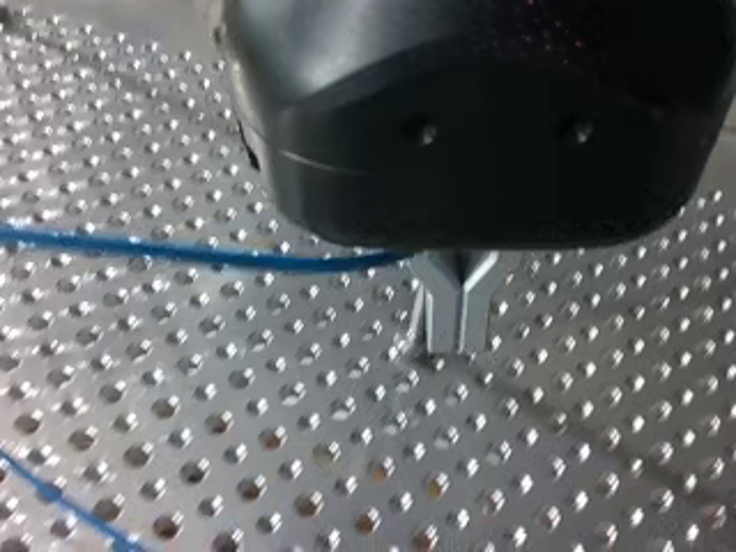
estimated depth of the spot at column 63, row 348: 10.3 inches.
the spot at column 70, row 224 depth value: 11.9 inches.
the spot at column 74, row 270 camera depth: 11.3 inches.
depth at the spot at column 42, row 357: 10.2 inches.
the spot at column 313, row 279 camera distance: 11.6 inches.
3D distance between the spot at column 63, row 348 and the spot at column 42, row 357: 0.3 inches.
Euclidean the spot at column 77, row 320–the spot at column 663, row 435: 8.9 inches.
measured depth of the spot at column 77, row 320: 10.6 inches.
